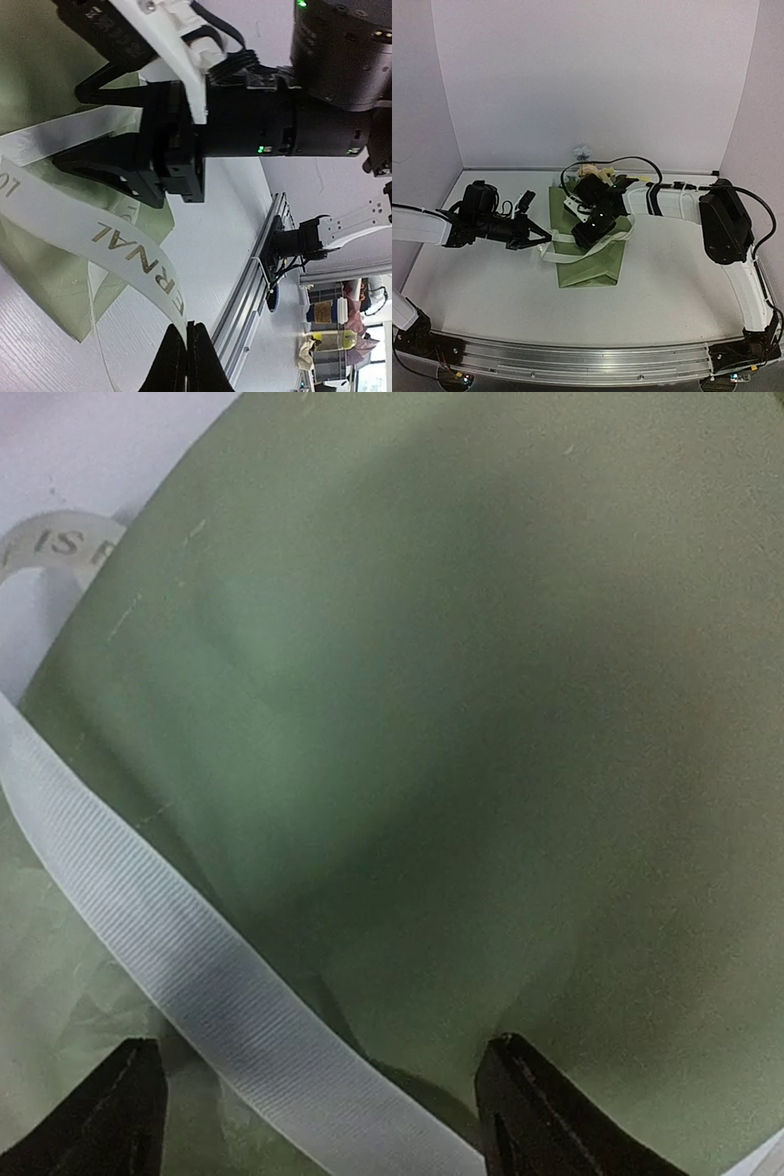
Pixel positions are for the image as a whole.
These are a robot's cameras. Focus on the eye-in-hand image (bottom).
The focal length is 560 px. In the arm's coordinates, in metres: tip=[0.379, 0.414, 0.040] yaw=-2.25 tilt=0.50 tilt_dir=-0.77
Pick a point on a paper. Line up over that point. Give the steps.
Paper: at (463, 719)
Spot straight below the gripper: (332, 1066)
Offset right in the image ≈ 0.022 m
Offset up in the image ≈ 0.062 m
Image right, in the arm's axes = (cos(yaw), sin(yaw)) = (cos(-2.25), sin(-2.25)) = (-0.628, -0.778)
Image up, in the arm's axes = (-sin(yaw), cos(yaw)) = (0.778, -0.628)
Move = offset right * image right + offset up * image up = 0.022 * (-0.628, -0.778) + 0.062 * (0.778, -0.628) = (0.034, -0.056) m
Goal = tip + move = (0.379, 0.414) + (0.034, -0.056) = (0.413, 0.358) m
Length of the move = sqrt(0.034^2 + (-0.056)^2) = 0.066 m
Lined up before the move (within 0.02 m)? 0.066 >= 0.02, so no
